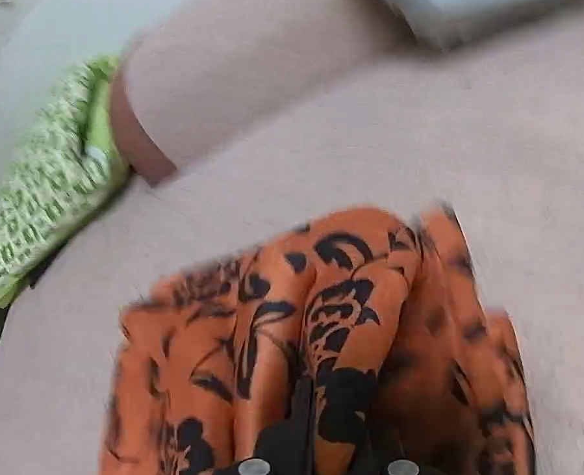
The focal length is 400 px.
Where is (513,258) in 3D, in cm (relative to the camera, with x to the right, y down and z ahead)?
(12.3, 0.9, 19.8)

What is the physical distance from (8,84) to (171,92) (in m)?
0.707

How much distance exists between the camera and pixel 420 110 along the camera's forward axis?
13.43 inches

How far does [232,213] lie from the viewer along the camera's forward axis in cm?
41.4

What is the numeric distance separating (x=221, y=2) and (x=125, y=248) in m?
0.388

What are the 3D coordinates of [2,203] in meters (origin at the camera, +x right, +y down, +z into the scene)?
(-0.631, -0.094, 0.703)

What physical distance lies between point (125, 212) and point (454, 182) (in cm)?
54.9

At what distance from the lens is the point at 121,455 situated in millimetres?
180

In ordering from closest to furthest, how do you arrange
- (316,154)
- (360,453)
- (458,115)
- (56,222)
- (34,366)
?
1. (360,453)
2. (458,115)
3. (316,154)
4. (34,366)
5. (56,222)

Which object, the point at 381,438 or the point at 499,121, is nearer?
the point at 381,438

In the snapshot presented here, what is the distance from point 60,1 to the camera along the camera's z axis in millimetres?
710

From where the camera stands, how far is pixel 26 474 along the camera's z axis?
0.350m

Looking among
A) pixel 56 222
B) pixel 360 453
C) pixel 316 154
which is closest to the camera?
pixel 360 453

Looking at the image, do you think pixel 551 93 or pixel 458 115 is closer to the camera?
pixel 551 93

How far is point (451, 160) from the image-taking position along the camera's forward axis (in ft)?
0.905

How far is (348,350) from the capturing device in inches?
4.46

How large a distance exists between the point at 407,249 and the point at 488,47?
0.315 metres

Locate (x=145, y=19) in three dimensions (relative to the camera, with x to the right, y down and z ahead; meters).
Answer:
(-0.337, -0.500, 0.768)

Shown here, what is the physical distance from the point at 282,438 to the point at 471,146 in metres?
0.259

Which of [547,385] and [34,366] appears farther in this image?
[34,366]

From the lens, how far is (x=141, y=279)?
45.0 cm

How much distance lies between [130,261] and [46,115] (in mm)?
427

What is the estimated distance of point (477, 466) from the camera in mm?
105
